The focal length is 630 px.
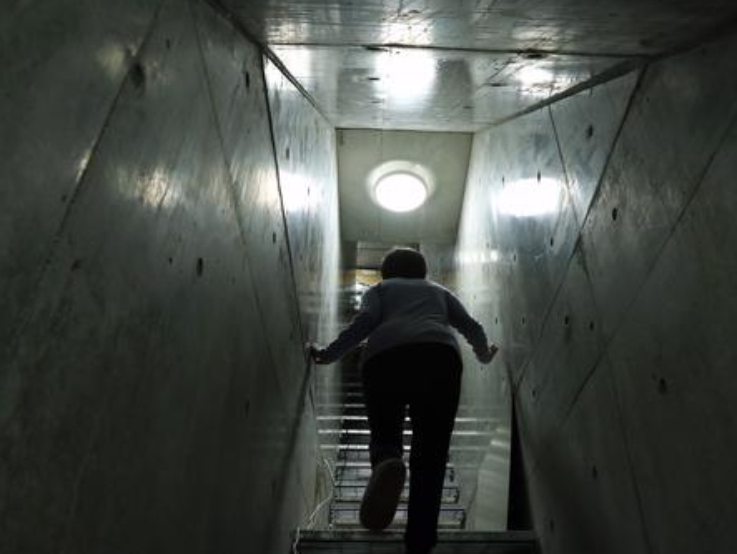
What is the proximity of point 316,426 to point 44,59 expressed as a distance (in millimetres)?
3361

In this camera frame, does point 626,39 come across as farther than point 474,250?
No

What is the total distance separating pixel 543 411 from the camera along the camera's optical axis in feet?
9.50

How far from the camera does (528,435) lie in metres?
3.18

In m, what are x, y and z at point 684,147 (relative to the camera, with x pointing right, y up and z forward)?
(0.80, 0.33, 1.51)

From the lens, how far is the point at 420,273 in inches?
141

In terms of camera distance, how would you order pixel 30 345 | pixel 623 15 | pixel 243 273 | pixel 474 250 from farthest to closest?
pixel 474 250 → pixel 243 273 → pixel 623 15 → pixel 30 345

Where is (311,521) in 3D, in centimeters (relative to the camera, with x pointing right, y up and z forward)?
(-31, -139, 366)

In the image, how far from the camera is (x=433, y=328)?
119 inches

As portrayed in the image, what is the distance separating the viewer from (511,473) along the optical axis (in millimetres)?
3403

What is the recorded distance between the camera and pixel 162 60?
116 cm

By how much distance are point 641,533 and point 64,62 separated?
1.80 meters

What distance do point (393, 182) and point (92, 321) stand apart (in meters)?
4.92

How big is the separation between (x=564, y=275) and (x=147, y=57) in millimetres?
1899

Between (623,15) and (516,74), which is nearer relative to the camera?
(623,15)

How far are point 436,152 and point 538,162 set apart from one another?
2547 millimetres

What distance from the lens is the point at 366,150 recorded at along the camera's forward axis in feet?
17.5

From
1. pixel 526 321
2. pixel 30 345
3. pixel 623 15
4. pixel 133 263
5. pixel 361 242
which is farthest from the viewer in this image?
pixel 361 242

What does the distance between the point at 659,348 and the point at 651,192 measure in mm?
438

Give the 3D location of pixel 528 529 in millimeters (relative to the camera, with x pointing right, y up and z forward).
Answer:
(792, -1246, 3061)

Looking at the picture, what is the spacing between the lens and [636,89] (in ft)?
5.92

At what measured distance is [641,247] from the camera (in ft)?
5.80

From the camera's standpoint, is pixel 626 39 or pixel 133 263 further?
pixel 626 39
